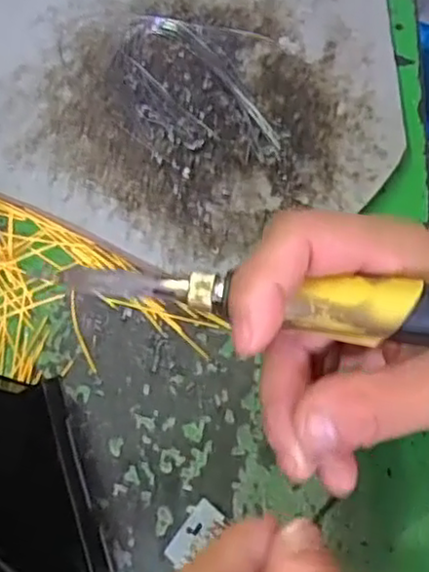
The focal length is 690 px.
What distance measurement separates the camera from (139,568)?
10.48 inches

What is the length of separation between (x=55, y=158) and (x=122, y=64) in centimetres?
7.1

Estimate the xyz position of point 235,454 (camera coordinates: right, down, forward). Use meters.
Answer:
(0.009, 0.069, 0.287)

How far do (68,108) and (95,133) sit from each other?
0.024 meters

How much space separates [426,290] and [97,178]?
19.2 cm

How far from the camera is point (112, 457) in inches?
11.27

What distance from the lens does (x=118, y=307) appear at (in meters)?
0.318

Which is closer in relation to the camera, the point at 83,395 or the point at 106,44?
the point at 83,395

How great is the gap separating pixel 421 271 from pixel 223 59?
218mm

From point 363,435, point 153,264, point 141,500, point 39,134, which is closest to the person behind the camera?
point 363,435

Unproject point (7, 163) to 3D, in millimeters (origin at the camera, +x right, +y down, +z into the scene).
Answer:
(-103, -61, 343)

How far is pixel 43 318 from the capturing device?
31.5 cm

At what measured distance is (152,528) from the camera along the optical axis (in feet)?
0.897

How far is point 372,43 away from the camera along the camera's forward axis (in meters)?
0.386

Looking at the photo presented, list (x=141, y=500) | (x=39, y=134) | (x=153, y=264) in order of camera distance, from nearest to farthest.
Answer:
1. (x=141, y=500)
2. (x=153, y=264)
3. (x=39, y=134)

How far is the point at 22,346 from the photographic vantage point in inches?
12.15

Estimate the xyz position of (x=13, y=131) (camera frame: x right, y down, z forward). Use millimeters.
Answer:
(-104, -80, 356)

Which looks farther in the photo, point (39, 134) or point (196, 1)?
point (196, 1)

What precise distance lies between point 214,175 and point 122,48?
0.332 feet

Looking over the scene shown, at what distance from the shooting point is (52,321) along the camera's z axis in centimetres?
31.4

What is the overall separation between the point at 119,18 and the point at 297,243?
26.2cm

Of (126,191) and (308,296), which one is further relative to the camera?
(126,191)

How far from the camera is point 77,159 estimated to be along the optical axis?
346 mm
